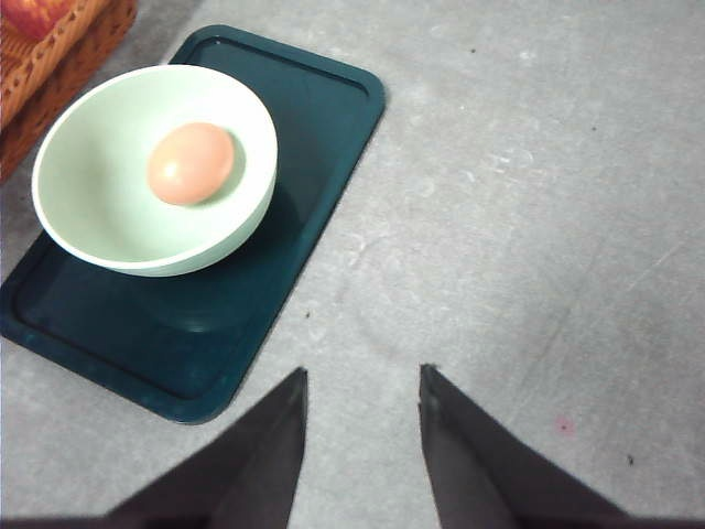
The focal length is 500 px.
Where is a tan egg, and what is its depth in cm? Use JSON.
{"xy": [191, 162], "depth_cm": 30.2}
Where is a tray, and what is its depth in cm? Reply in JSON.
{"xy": [320, 132], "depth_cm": 35.3}
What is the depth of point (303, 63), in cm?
37.2
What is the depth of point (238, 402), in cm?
28.7
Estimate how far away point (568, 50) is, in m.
0.38
